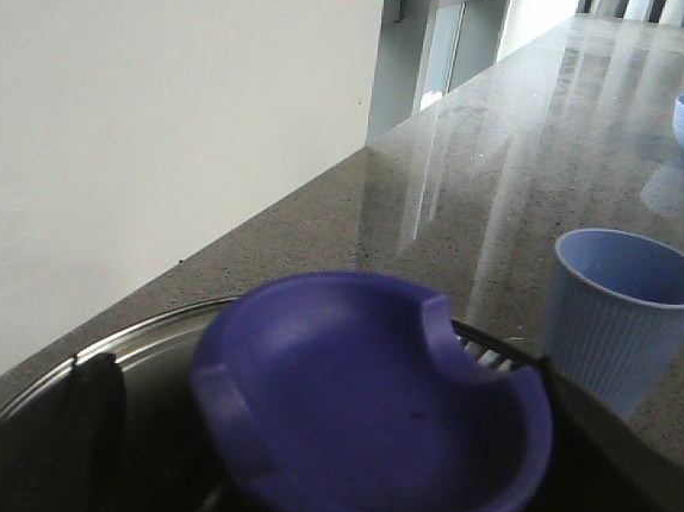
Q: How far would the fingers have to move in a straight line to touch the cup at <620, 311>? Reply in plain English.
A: The Euclidean distance from the gripper fingertips to the cup at <620, 311> is 25.7 cm.
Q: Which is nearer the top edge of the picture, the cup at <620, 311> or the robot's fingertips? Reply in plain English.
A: The cup at <620, 311> is closer to the top edge than the robot's fingertips.
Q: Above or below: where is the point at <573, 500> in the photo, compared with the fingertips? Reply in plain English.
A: The point at <573, 500> appears below the fingertips in the photo.
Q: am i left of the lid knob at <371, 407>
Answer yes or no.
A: Yes.
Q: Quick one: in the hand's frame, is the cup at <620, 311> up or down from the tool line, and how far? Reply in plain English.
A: The TCP, moving up or down in the end effector's frame to center on the cup at <620, 311>, needs to go 7.7 cm down.
